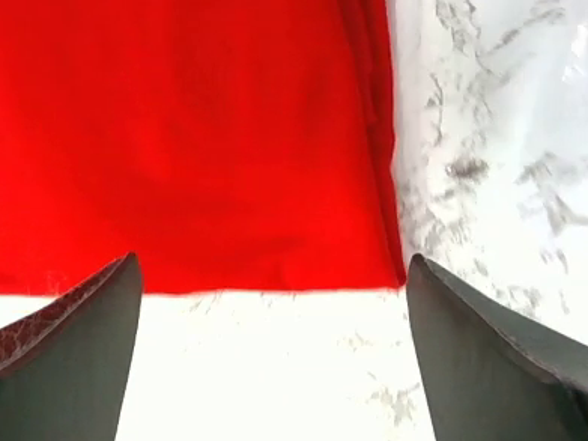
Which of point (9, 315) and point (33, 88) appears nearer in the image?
point (33, 88)

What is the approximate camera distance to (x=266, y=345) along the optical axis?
10.45 inches

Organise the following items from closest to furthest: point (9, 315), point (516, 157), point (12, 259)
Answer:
1. point (516, 157)
2. point (12, 259)
3. point (9, 315)

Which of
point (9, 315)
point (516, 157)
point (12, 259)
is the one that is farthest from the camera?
point (9, 315)

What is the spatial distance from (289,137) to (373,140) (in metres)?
0.029

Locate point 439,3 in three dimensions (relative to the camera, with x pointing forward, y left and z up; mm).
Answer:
(182, -46, 68)

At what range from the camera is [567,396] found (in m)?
0.070

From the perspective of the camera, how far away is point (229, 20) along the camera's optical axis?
0.191 meters

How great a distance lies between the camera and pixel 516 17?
0.177 m

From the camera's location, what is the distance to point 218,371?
0.282m

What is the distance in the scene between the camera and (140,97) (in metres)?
0.211

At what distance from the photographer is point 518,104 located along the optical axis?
0.188 meters

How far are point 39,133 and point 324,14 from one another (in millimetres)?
124

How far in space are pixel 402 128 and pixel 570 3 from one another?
0.063 meters

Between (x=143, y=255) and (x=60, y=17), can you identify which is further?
(x=143, y=255)

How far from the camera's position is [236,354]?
273 mm

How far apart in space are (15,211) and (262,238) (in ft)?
0.368

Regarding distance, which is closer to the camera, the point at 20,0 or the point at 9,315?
the point at 20,0

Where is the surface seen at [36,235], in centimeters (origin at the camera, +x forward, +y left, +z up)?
(25.4, 11.2, -0.6)

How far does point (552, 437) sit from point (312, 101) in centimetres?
14.2

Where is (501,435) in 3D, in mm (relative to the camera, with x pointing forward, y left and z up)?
(91, -31, -32)

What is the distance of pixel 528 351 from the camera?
89 millimetres

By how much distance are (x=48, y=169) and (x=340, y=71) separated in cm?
12.7
